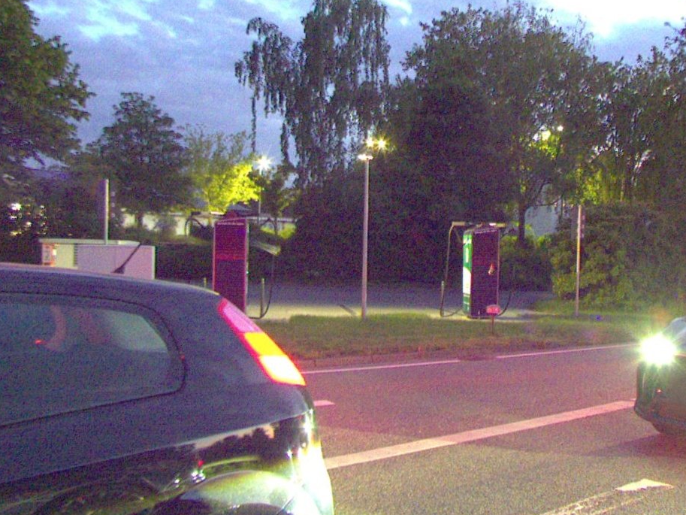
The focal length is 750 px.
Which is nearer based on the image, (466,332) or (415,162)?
(466,332)

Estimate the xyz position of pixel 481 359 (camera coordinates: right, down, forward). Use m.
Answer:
(2.21, 1.56, 11.74)

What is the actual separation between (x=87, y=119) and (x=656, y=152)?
43.3 m

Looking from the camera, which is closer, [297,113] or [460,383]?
[460,383]

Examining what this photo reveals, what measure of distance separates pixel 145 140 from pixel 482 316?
34508mm

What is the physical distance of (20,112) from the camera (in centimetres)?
2051

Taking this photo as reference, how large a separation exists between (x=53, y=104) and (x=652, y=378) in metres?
19.1

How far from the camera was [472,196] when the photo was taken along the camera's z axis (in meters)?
41.6

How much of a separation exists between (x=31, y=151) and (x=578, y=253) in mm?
18090

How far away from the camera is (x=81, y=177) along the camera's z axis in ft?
119

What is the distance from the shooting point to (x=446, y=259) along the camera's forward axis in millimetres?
36850

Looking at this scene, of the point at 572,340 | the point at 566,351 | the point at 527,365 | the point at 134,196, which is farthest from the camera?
the point at 134,196

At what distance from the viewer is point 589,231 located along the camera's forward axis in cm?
2291

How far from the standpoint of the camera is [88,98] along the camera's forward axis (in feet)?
77.1

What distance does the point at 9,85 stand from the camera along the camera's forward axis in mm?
20479

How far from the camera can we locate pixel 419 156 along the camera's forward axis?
1536 inches

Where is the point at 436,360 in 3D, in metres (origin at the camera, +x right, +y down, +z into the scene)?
(1.49, 1.56, 11.61)

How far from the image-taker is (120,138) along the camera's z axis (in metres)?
46.0

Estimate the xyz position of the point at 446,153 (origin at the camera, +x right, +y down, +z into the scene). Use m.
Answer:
(5.44, -5.18, 38.57)

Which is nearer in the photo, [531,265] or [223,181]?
[531,265]

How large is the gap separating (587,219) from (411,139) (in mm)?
14302

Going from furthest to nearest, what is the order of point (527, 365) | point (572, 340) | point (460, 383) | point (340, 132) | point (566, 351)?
point (340, 132), point (572, 340), point (566, 351), point (527, 365), point (460, 383)

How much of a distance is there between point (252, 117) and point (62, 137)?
14.0m
